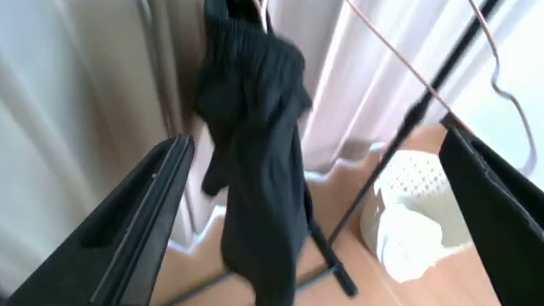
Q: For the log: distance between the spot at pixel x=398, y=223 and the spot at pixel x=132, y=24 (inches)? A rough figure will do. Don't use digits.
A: thirty-five inches
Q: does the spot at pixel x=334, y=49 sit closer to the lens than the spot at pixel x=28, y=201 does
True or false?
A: false
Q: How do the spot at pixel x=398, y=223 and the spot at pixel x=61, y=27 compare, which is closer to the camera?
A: the spot at pixel x=61, y=27
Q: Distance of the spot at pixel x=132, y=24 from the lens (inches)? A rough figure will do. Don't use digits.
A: twenty-three inches
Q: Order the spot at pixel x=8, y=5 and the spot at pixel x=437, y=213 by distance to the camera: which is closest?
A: the spot at pixel x=8, y=5
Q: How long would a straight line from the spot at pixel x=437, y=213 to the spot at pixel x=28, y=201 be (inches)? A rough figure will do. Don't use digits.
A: fifty-four inches
